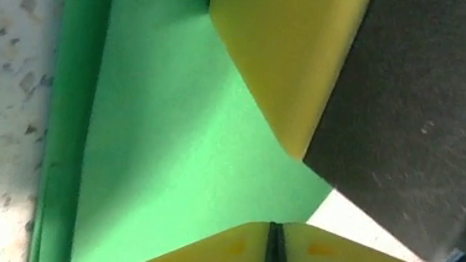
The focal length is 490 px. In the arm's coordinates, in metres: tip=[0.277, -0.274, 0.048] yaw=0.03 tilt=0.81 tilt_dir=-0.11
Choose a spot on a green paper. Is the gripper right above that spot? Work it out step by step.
Green paper: at (185, 164)
Going straight down, the gripper lands at: (165, 153)
Offset right in the image ≈ 0.006 m
Offset up in the image ≈ -0.007 m
Image right, in the arm's axes = (cos(yaw), sin(yaw)) = (cos(0.03), sin(0.03)) = (1.000, 0.030)
Image up, in the arm's axes = (-sin(yaw), cos(yaw)) = (-0.030, 1.000)
Move = offset right × image right + offset up × image up = 0.006 × (1.000, 0.030) + (-0.007) × (-0.030, 1.000) = (0.006, -0.007) m
New position = tip + move = (0.277, -0.274) + (0.006, -0.007) = (0.283, -0.281) m
Distance to move = √(0.006² + (-0.007)²) = 0.009 m
Lined up (within 0.02 m)? 0.009 < 0.02, so yes
